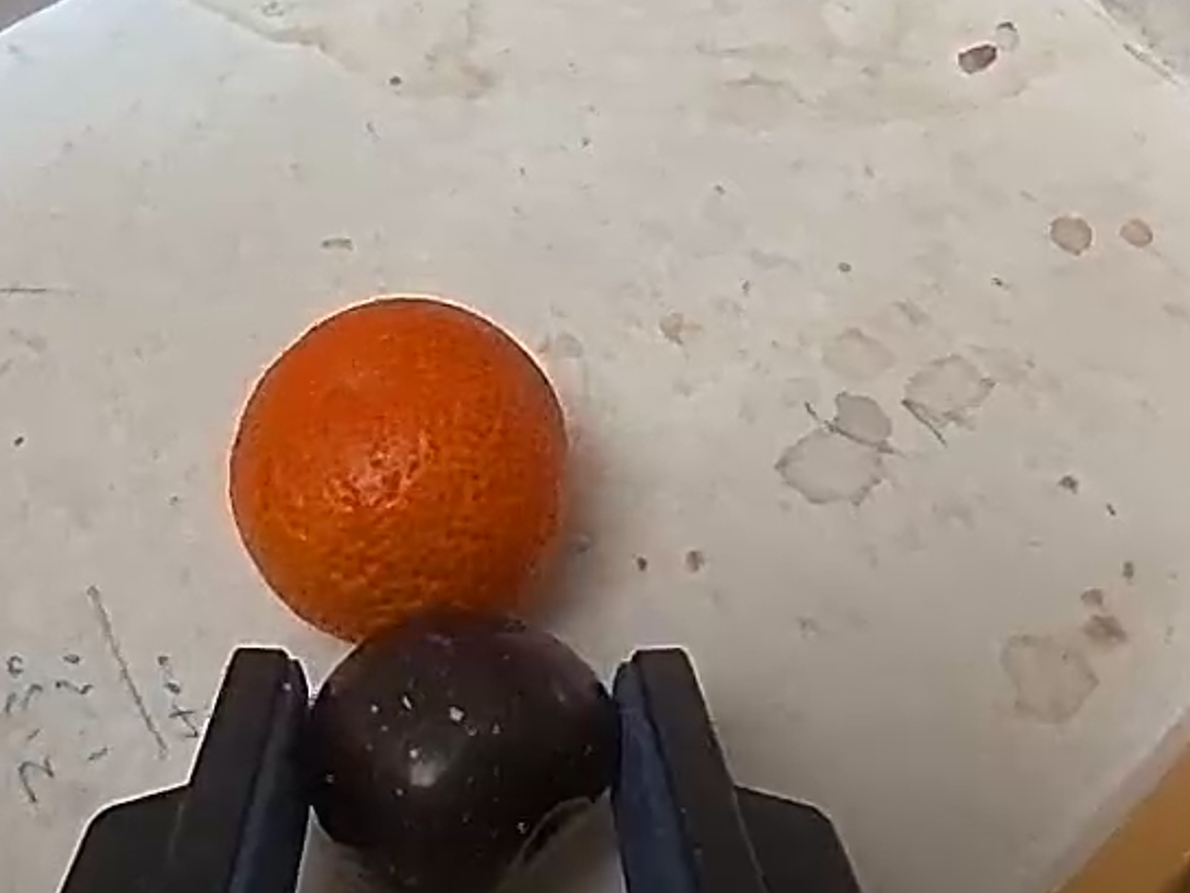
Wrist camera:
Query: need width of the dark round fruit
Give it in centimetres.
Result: 2.7cm
